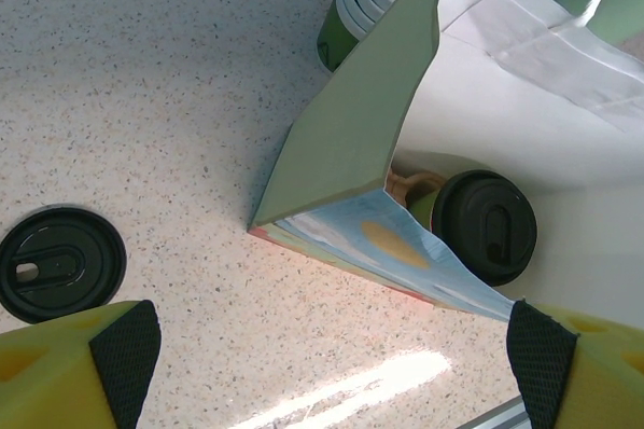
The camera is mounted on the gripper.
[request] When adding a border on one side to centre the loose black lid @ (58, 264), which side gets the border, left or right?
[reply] Left
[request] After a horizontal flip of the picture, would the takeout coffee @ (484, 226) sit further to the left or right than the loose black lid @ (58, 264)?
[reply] Left
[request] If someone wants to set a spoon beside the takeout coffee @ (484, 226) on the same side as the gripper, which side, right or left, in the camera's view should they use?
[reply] Left
